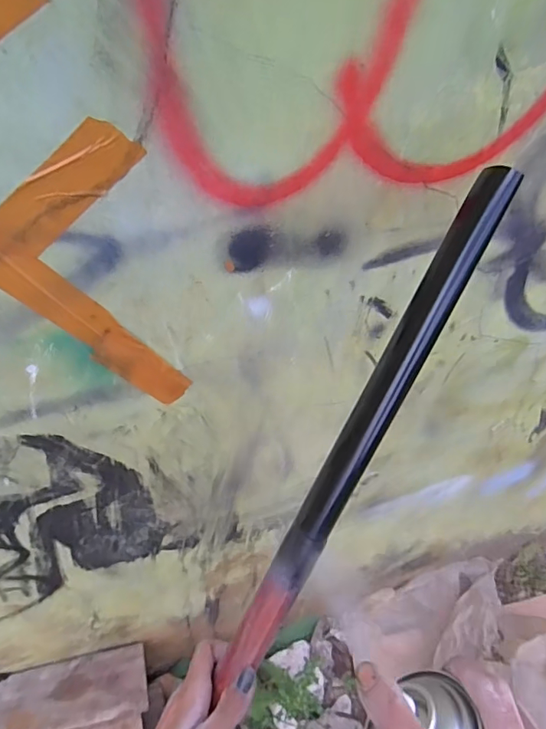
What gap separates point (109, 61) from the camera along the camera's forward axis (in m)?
0.331

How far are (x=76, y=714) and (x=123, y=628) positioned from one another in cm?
16.1

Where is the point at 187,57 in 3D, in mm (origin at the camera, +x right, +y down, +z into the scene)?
(-59, -211, 344)

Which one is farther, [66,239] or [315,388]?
[315,388]

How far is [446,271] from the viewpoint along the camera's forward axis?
344mm

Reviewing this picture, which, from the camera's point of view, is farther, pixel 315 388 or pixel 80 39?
pixel 315 388

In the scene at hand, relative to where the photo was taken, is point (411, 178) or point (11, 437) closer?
point (411, 178)

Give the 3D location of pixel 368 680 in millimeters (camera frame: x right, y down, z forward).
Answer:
(45, 148, 231)

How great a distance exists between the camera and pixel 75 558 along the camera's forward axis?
2.461 feet

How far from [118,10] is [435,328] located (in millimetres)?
290

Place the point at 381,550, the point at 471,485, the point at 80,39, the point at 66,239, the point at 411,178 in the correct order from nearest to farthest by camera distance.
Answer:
1. the point at 80,39
2. the point at 66,239
3. the point at 411,178
4. the point at 471,485
5. the point at 381,550

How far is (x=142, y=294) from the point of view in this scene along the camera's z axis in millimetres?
463

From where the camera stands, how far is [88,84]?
0.336 meters

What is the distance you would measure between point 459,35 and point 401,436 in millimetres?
547

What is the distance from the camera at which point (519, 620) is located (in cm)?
124.7

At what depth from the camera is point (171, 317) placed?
490 mm

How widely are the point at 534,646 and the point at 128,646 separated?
0.942 m

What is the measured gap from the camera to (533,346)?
0.711 meters

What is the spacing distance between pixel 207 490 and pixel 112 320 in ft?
1.123

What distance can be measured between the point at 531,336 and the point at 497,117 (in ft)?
1.144

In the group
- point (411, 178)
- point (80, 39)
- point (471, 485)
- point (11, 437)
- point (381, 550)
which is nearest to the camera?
point (80, 39)

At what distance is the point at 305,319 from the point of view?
54.1cm

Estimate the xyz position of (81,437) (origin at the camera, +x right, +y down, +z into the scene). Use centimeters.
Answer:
(-21.9, 8.3, 56.7)
